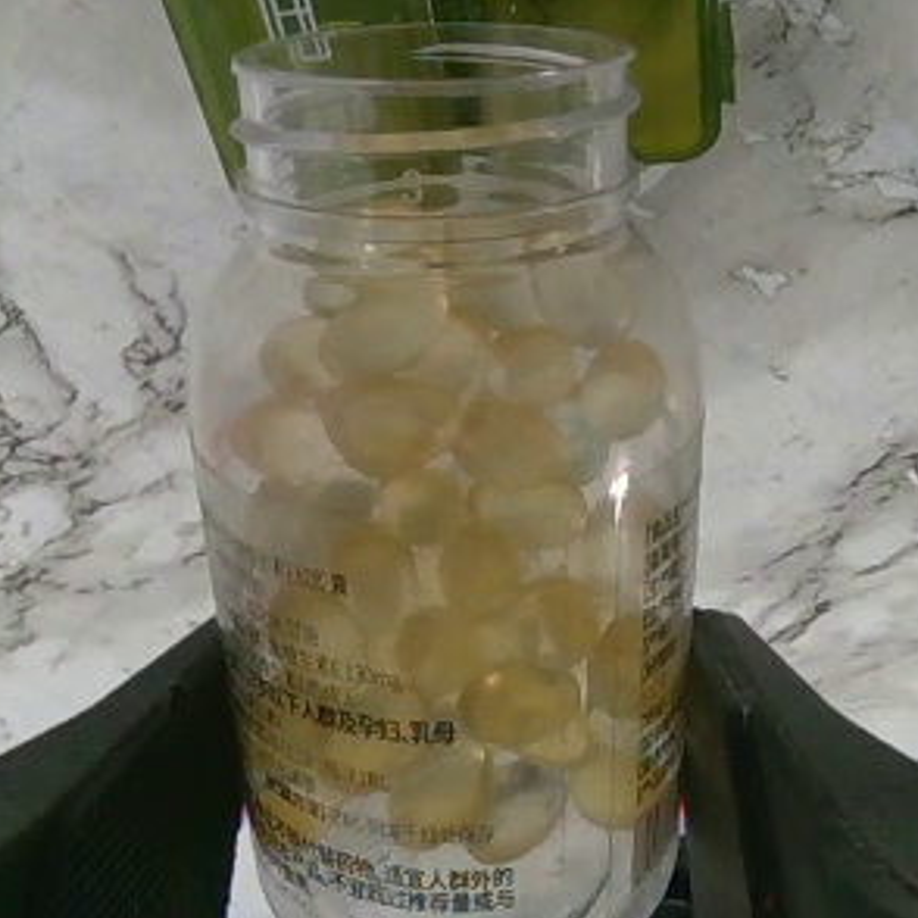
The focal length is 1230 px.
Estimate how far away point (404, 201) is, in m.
0.097
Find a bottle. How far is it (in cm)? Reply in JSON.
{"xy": [444, 376], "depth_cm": 9.9}
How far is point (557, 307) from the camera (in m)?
0.101
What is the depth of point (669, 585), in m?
0.116
